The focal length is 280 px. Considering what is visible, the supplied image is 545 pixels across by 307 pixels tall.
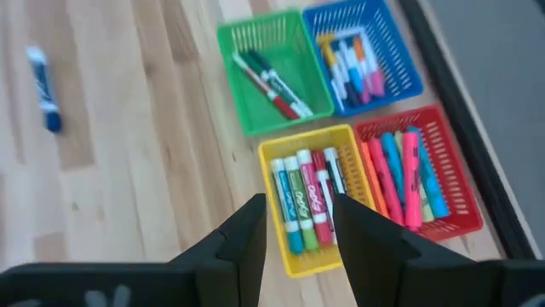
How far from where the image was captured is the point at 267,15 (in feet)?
1.16

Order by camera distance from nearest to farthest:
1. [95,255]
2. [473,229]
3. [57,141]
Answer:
[473,229], [95,255], [57,141]

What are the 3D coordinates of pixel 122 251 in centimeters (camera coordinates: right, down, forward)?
(-18.8, 12.0, 34.2)

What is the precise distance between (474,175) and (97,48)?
55.7 centimetres

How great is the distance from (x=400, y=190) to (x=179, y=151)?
0.29 meters

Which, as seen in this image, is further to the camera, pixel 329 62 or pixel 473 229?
pixel 329 62

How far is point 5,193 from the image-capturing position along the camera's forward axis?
0.35m

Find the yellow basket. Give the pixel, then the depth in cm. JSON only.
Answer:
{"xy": [301, 263], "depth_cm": 31.0}

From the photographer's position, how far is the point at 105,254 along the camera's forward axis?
1.118 feet

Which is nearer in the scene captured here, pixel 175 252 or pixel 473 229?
pixel 473 229

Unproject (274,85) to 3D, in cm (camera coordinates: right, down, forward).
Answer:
(0.2, -9.5, 37.8)

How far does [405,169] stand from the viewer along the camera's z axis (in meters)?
0.34

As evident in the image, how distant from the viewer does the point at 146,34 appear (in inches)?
15.93

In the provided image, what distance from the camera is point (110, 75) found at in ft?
1.28

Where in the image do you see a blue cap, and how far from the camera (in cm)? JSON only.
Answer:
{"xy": [53, 121], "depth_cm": 36.2}

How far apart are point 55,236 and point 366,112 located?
0.44 metres

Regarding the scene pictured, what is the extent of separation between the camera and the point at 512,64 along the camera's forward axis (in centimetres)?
119.5

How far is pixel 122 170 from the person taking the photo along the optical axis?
0.36 metres

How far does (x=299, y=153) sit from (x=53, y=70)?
36.7 cm
